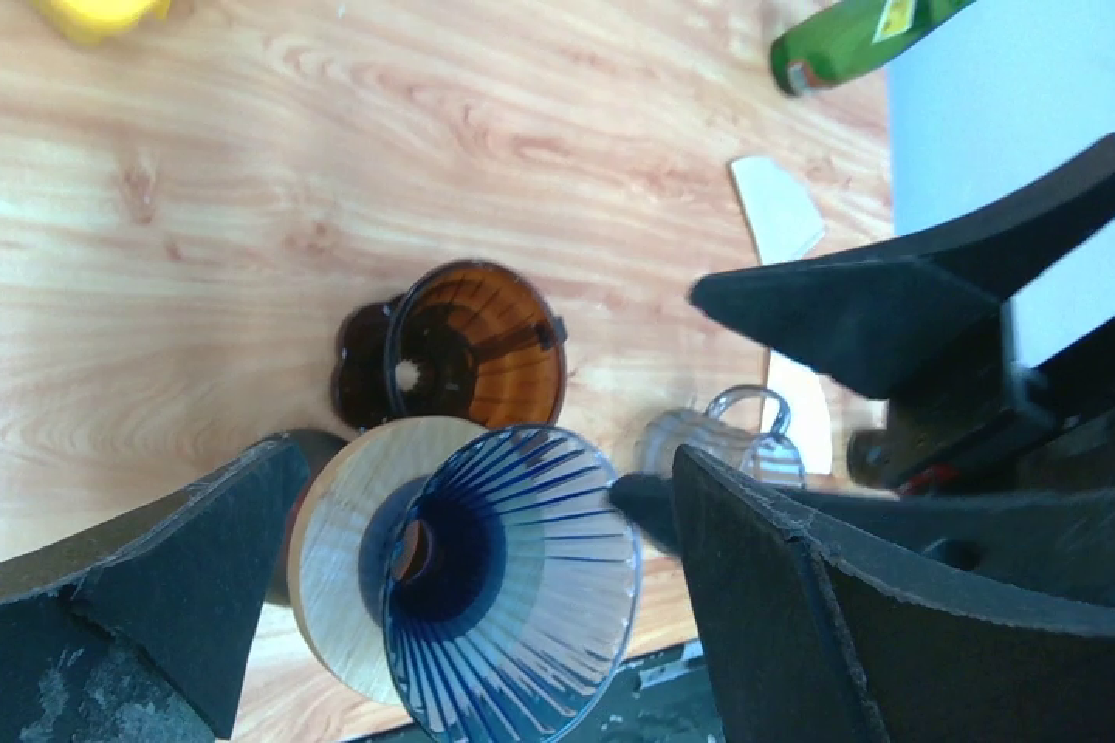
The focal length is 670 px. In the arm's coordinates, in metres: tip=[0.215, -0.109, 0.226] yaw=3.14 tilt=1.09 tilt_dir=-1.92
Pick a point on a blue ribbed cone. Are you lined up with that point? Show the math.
Blue ribbed cone: at (514, 581)
Spot straight below the gripper: (340, 449)
Error right in the picture ≈ 0.066 m
Error up in the picture ≈ -0.047 m
Picture right, in the arm's axes = (cos(yaw), sin(yaw)) = (cos(3.14), sin(3.14)) = (-1.000, 0.002)
Picture up, in the arm's axes = (-sin(yaw), cos(yaw)) = (-0.002, -1.000)
Move = error right * picture right + error up * picture up = 0.066 * (-1.000, 0.002) + (-0.047) * (-0.002, -1.000) = (-0.066, 0.047) m
Goal = tip + move = (0.215, -0.109) + (-0.066, 0.047) = (0.149, -0.062) m
Distance to move = sqrt((-0.066)^2 + 0.047^2) = 0.081 m
Lined up (within 0.02 m)? 0.081 >= 0.02, so no
